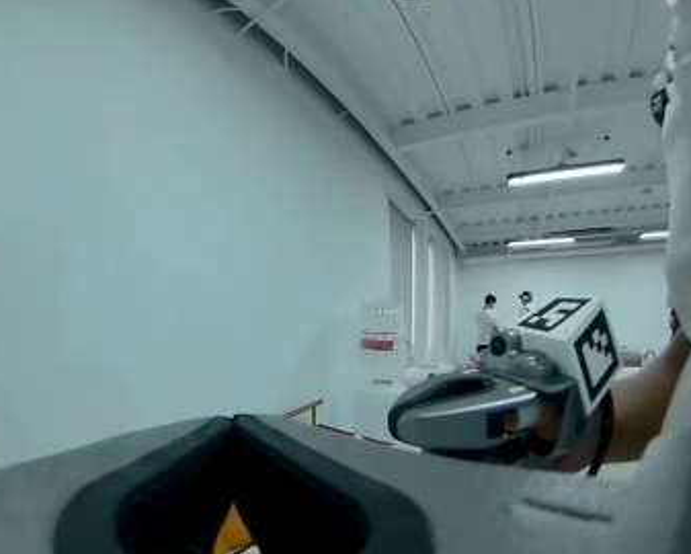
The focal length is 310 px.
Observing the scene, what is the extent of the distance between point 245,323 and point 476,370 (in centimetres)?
113.4

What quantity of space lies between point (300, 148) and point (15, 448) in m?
1.90

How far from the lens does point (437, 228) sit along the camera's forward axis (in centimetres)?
518.1

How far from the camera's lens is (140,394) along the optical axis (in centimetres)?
81.3

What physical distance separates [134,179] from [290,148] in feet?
3.29

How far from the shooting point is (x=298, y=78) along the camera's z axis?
71.36 inches

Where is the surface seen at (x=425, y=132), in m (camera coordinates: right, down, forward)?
(0.742, -1.230, 2.666)

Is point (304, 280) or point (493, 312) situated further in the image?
point (493, 312)

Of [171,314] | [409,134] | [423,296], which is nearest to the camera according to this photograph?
[171,314]

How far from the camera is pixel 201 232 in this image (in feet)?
3.58

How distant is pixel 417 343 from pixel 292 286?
10.038ft

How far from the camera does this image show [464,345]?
600.6 cm

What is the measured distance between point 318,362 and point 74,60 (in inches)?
72.64

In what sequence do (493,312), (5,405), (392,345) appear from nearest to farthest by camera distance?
(5,405) < (392,345) < (493,312)

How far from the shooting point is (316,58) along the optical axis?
162.2 cm

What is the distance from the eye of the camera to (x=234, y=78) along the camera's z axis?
1.30m

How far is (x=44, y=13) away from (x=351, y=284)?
7.211 ft

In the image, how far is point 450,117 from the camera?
256.0cm

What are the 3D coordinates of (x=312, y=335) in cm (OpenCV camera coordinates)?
(-17.7, 33.4, 176.7)

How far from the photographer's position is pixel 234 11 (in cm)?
131.3

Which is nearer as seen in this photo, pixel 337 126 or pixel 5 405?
pixel 5 405

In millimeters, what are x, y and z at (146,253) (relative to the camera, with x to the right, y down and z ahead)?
(-643, -80, 869)

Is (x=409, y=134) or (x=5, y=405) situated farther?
(x=409, y=134)
